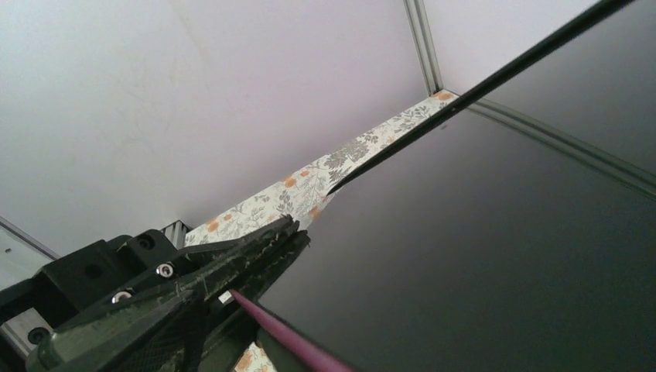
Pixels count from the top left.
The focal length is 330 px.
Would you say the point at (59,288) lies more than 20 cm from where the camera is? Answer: No
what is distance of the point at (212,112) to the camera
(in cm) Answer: 72 cm or so.
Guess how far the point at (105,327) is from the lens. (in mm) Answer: Its depth is about 93 mm.
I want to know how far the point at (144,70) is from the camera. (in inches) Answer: About 25 in from the camera.
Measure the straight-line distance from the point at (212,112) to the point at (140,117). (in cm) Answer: Estimated: 14 cm.
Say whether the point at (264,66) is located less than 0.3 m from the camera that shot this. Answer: No
